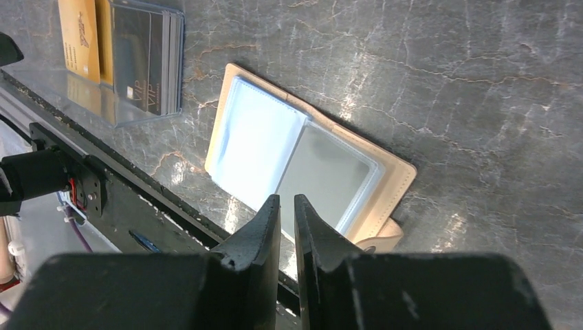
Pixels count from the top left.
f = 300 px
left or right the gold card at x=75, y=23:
left
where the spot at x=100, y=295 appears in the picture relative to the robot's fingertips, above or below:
below
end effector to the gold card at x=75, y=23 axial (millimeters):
232
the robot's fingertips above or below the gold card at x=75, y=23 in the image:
below
